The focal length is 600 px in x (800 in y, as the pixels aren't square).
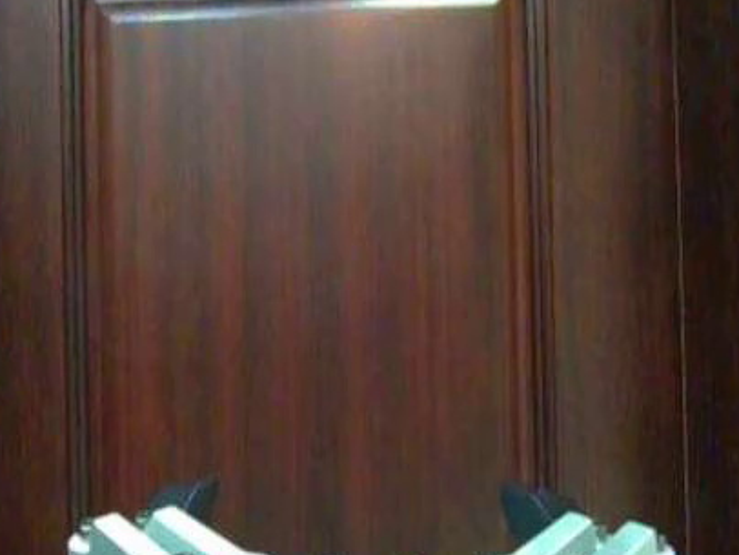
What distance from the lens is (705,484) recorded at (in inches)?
20.40

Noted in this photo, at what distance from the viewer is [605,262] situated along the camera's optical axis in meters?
0.56

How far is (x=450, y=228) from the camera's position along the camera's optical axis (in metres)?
0.56

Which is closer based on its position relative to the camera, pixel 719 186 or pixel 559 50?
pixel 719 186

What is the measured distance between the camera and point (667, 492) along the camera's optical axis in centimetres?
55.3

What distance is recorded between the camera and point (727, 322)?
0.50m

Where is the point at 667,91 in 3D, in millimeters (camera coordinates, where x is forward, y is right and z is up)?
(570, 275, 129)

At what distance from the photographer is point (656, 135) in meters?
0.57

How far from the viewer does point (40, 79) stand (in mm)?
539

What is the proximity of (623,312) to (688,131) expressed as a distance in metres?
0.13

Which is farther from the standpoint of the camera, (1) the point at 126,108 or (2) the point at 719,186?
(1) the point at 126,108

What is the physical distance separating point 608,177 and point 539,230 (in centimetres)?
7.4

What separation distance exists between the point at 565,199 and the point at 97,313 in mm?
444

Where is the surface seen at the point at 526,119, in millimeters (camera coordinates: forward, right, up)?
(569, 147, 111)

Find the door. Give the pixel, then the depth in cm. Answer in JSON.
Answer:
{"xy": [313, 217], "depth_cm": 55.4}

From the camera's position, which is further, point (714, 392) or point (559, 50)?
point (559, 50)

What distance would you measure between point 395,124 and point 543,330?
0.652 feet

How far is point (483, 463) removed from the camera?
0.55 meters
